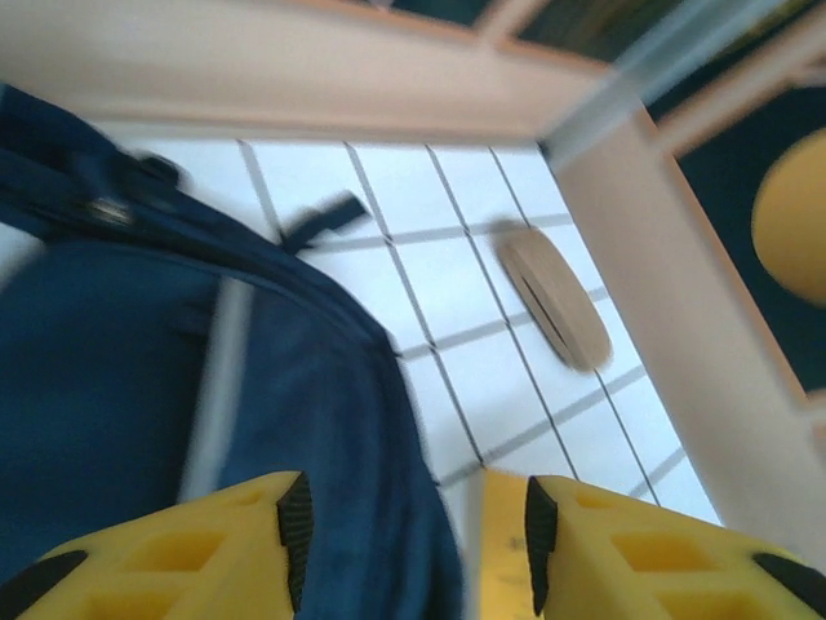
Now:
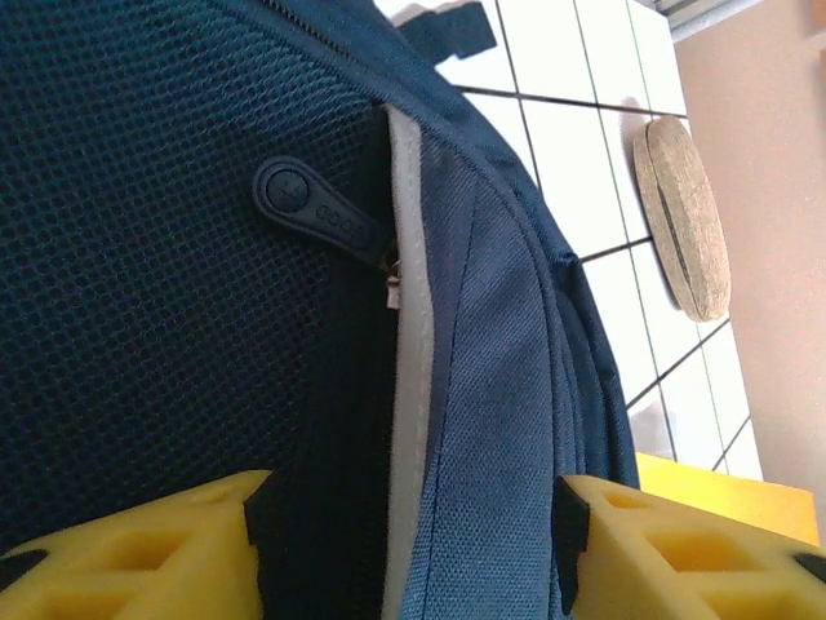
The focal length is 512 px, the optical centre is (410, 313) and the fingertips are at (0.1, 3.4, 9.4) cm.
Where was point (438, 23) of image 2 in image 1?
[315, 215]
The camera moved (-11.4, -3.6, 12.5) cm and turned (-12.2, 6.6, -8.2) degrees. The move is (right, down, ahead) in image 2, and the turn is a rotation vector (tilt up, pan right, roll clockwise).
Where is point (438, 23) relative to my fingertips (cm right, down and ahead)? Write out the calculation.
Same point in image 1: (315, 215)
Lens distortion: small
Without the rotation = (315, 215) rotated by (12.2, -6.6, 8.2) degrees = (268, 72)
Disparity in x = 268 - 438 = -170 px
Pixels from centre = 268 - 410 = -142 px
Depth = (focal length × move right - pixels from centre × move ahead) / disparity = (512 × (-11.4) - (-142) × 12.5) / (-170) = (-5836.8 - (-1775)) / (-170) = -4061.8 / (-170) = 23.9 cm
Right of the camera = (x - centre x) × depth / focal length = (438 - 410) × 23.9 / 512 = 1.3 cm
Down from the camera = (y - centre y) × depth / focal length = (23 - 313) × 23.9 / 512 = -13.5 cm
Offset = (right, down, depth) - fingertips = (1.3, -13.5, 23.9) - (0.1, 3.4, 9.4) = (1.2, -16.9, 14.5) cm
Between the fingers? no
